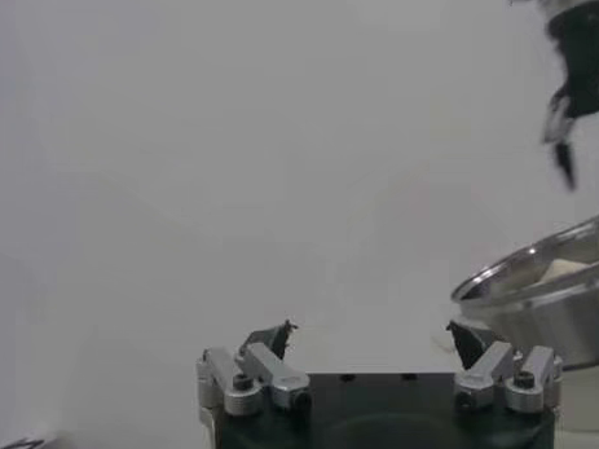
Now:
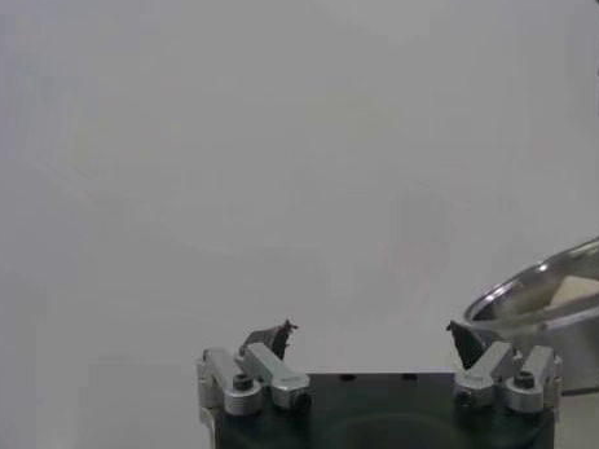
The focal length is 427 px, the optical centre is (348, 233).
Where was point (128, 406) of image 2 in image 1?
[113, 385]
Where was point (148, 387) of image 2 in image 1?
[133, 366]
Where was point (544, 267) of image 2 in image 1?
[532, 250]
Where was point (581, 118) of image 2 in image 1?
hidden
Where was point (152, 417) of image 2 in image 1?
[137, 395]
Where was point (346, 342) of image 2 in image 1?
[333, 324]
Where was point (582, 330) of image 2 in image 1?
[567, 307]
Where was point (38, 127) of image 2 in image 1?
[21, 100]
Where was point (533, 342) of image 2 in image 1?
[522, 323]
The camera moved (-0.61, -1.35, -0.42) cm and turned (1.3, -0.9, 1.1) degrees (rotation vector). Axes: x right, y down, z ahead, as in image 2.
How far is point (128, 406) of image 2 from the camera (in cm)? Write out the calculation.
In image 1: (113, 385)
Lens distortion: small
Without the rotation = (113, 385) rotated by (-1.3, 0.9, -1.1) degrees = (123, 399)
Disparity in y = 399 - 406 = -7 px, too small to triangulate
Depth: about 66.2 cm
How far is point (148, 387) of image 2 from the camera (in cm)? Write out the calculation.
In image 1: (133, 366)
Lens distortion: small
Without the rotation = (133, 366) rotated by (-1.3, 0.9, -1.1) degrees = (142, 380)
Disparity in y = 380 - 387 = -7 px, too small to triangulate
Depth: about 66.8 cm
